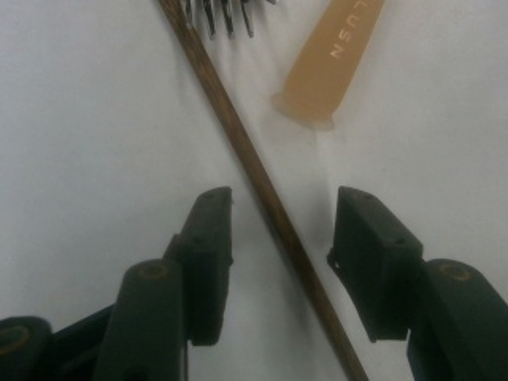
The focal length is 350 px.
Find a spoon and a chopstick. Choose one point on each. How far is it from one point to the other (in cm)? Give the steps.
Spoon: pixel (330, 54), depth ≈ 9.9 cm
Chopstick: pixel (259, 183), depth ≈ 11.3 cm
Difference in the image plane ≈ 4.2 cm
Depth difference = 11.3 - 9.9 = 1.4 cm
Total distance = √(difference in the image plane² + depth difference²) = √(4.2² + 1.4²) = 4.4 cm
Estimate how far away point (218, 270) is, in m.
0.07
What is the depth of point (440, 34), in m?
0.12
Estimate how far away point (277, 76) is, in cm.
11.5
